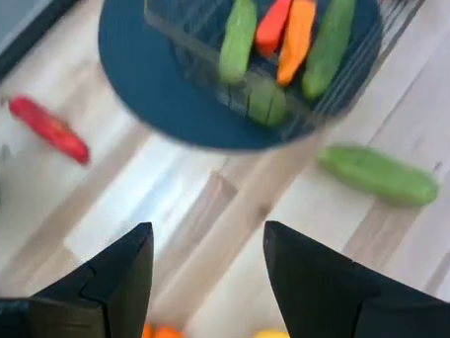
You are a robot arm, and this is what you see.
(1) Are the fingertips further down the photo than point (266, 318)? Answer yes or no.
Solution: No.
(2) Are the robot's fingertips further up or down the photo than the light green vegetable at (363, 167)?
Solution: In the photo, the robot's fingertips appear further down.
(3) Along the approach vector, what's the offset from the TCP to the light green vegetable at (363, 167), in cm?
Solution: 23.4 centimeters in the pointing direction.
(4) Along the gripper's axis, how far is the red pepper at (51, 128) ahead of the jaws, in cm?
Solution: Approximately 29.7 centimeters.
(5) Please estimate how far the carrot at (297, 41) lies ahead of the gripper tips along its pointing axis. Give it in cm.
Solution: Roughly 33.8 centimeters.
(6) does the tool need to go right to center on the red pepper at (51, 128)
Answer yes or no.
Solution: no
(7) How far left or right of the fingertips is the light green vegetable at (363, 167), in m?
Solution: For the light green vegetable at (363, 167): 0.190 meters right.
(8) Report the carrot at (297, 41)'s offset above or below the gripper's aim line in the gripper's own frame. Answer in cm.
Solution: For the arm to point straight at the carrot at (297, 41), its up/down shift in the gripper frame is 8.5 centimeters up.
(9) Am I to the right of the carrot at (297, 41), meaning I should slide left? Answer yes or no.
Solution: no
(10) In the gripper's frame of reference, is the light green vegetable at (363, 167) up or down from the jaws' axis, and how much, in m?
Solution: The TCP, moving up or down in the gripper frame to center on the light green vegetable at (363, 167), needs to go 0.048 meters down.
